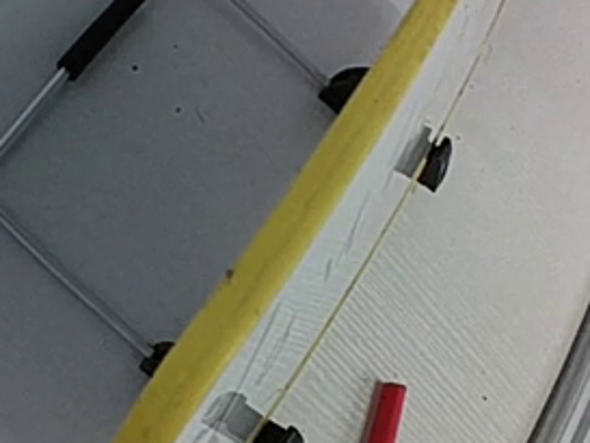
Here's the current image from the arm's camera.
I'm wondering how far the spot at pixel (115,353) is from the spot at pixel (331,305). Answer in a sentence. In the real scene, the spot at pixel (331,305) and the spot at pixel (115,353) are separated by 10.1 cm, point to point.
Which one's nearer, the spot at pixel (171,374) or the spot at pixel (189,288)? Answer in a sentence. From the camera's viewpoint, the closer of the spot at pixel (171,374) and the spot at pixel (189,288) is the spot at pixel (171,374).
What is the distance between the camera and the spot at pixel (115,353)? Answer in a sentence. The spot at pixel (115,353) appears at a camera distance of 27.7 cm.
What's the depth to the spot at pixel (7,148)? Answer in a sentence. Along the camera's viewing axis, the spot at pixel (7,148) is 26.9 cm out.
From the camera, how far is the spot at pixel (331,305)? Answer in a sentence. The spot at pixel (331,305) sits 32.9 cm from the camera.
Depth estimate for the spot at pixel (444,137), please. Answer in a sentence. The spot at pixel (444,137) is at a depth of 39.3 cm.
Compute the depth of the spot at pixel (387,16) in camera coordinates. Answer in a sentence. The depth of the spot at pixel (387,16) is 39.2 cm.
